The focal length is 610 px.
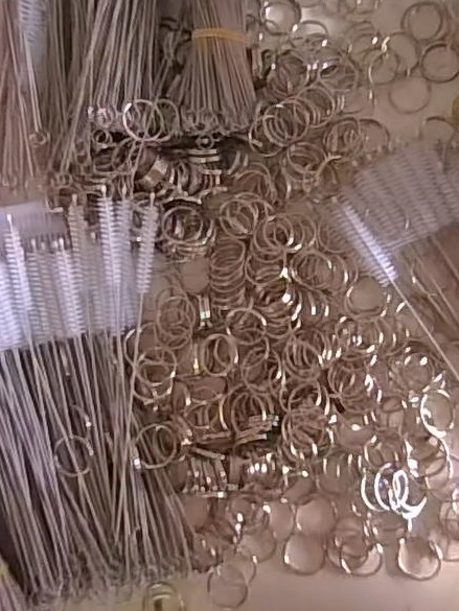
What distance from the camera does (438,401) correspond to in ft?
1.139

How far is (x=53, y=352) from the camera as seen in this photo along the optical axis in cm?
37.5

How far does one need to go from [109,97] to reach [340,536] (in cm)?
28.7

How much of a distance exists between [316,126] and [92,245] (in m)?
0.151

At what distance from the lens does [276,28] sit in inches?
14.52

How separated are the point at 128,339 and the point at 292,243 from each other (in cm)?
11.3

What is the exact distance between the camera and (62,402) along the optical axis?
37.8 cm

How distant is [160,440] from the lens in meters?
0.376

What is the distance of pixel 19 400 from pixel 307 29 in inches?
11.13

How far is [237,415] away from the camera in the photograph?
366 mm

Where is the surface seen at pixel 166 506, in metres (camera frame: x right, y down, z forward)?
(-0.036, 0.117, 0.375)

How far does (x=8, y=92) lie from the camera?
0.381m

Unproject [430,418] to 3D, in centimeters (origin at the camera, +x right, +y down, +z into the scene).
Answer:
(11.6, 6.3, 34.8)

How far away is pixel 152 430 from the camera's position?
0.375m

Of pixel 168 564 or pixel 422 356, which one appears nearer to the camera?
pixel 422 356

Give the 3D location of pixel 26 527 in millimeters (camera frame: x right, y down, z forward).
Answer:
(-117, 128, 378)

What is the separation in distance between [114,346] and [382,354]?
15.7 centimetres

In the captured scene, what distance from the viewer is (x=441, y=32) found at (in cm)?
35.1

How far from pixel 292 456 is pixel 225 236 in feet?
0.441

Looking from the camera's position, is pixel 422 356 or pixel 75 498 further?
pixel 75 498
